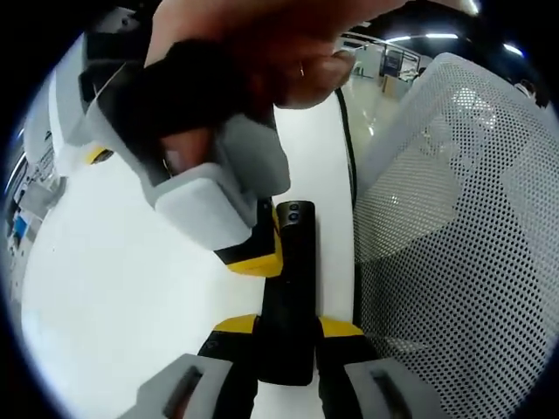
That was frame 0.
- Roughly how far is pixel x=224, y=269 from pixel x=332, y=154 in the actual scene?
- 19.6 centimetres
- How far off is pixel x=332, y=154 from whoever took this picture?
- 23.7 centimetres
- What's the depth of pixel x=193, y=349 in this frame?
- 10.6 centimetres
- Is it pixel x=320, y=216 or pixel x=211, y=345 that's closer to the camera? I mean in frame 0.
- Pixel x=211, y=345
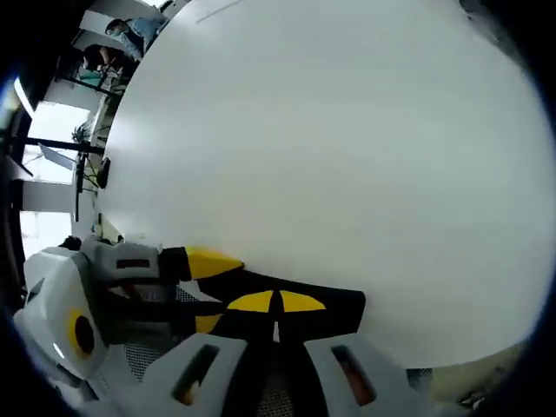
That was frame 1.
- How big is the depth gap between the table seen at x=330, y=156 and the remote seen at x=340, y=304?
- 2.1 centimetres
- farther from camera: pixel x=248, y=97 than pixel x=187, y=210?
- Nope
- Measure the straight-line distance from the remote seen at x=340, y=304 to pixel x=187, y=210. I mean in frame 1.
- 17.7 centimetres
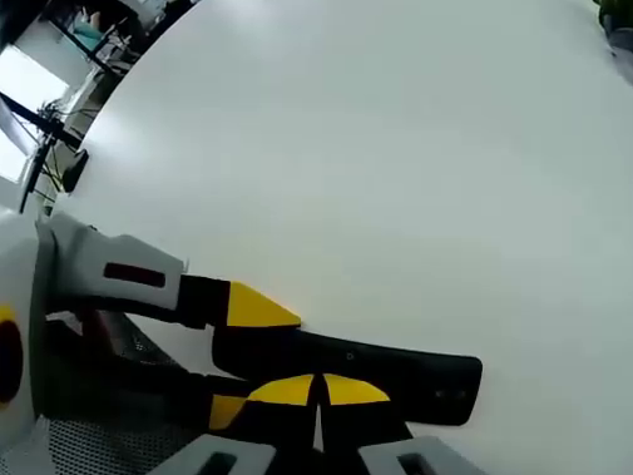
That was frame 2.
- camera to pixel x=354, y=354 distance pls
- 12.9 centimetres
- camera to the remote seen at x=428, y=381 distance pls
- 11.2 centimetres
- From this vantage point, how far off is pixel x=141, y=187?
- 25.5 centimetres
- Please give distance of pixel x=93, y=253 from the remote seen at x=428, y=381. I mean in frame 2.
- 16.3 centimetres
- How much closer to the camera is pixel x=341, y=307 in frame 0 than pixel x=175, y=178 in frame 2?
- 10.4 centimetres
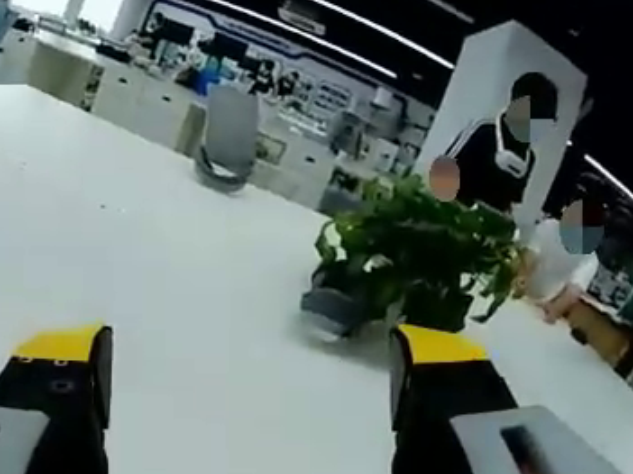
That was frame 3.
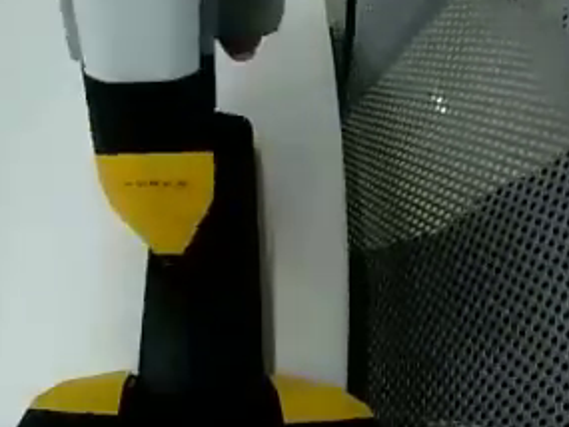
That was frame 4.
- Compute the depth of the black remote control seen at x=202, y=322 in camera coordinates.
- 11.6 centimetres
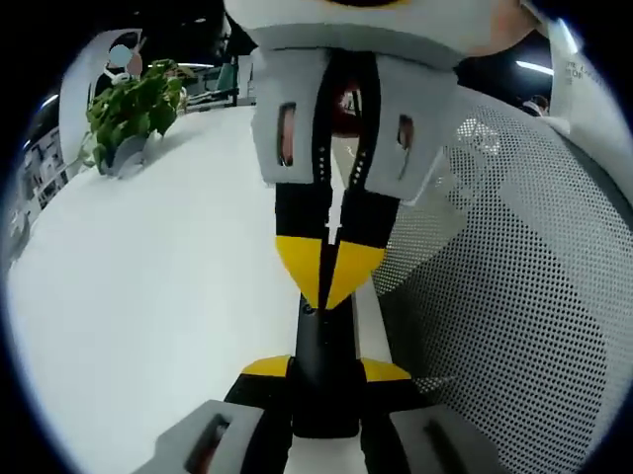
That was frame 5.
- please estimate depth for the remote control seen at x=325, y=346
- 10.5 centimetres
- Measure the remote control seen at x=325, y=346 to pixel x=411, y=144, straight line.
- 10.6 centimetres
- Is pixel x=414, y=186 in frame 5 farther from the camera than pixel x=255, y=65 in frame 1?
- Nope
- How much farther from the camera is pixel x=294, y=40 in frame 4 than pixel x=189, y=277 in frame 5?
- 7.4 centimetres
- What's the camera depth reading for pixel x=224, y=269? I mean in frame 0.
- 14.7 centimetres
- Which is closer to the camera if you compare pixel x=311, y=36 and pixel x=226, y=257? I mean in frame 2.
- Pixel x=226, y=257
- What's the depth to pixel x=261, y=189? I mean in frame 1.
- 15.0 centimetres
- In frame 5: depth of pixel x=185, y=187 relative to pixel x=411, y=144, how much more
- 16.8 centimetres
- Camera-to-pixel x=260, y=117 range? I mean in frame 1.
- 15.3 centimetres
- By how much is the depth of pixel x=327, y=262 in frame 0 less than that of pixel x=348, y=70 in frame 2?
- 5.2 centimetres
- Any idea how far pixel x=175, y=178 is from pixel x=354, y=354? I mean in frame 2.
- 22.6 centimetres
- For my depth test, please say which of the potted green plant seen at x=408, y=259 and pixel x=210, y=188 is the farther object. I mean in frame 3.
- Pixel x=210, y=188
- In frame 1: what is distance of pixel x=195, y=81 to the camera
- 20.2 centimetres
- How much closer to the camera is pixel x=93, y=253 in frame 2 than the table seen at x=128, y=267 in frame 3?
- 44.0 centimetres
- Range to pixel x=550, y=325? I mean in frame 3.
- 125.7 centimetres
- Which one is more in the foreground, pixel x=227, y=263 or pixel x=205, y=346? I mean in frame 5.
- Pixel x=205, y=346
